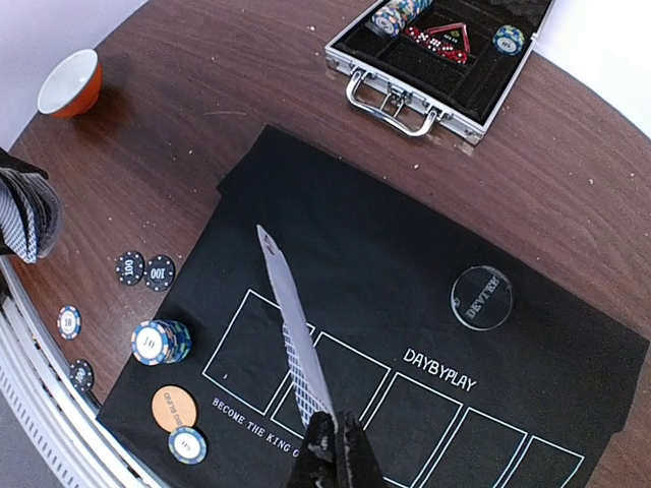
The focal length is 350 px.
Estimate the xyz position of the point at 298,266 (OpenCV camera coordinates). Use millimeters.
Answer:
(-29, 24, 317)

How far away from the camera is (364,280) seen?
312 millimetres

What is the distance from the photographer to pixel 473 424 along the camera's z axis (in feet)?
0.878

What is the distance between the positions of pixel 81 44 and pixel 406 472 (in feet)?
2.677

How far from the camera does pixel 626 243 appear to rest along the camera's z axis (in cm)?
30.5

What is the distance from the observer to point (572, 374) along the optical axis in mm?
266

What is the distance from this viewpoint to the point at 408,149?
1.151 feet

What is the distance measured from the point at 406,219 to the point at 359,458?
275 millimetres

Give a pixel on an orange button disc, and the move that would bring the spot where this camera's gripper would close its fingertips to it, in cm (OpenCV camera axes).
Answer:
(174, 406), offset (-15.2, 10.5, 19.2)

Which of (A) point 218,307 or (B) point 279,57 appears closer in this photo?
(A) point 218,307

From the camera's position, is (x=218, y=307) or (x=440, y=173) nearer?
(x=218, y=307)

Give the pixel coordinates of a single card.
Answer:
(293, 325)

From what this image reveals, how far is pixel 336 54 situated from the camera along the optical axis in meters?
0.357

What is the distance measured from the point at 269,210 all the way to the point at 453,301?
0.632 feet

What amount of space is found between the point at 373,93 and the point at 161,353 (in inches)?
13.80

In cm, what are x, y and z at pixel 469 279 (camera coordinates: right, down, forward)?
(12.9, 3.5, 30.2)

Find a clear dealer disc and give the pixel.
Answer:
(481,297)

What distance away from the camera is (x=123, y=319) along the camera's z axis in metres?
0.317

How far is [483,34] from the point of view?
382 millimetres

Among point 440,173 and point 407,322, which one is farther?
point 440,173
